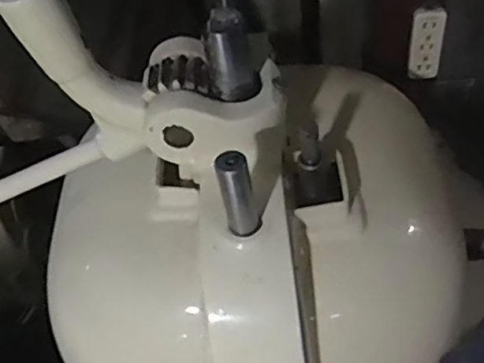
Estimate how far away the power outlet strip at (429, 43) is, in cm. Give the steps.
Edges: (430, 8), (422, 79)
Actual span ~ 9.7 cm
Apparent span = sqrt((430 - 422)**2 + (79 - 8)**2) = 71 px
Focal length ~ 600 px
Depth = focal length * actual span / apparent span = 600 * 9.7 / 71 = 82.0 cm
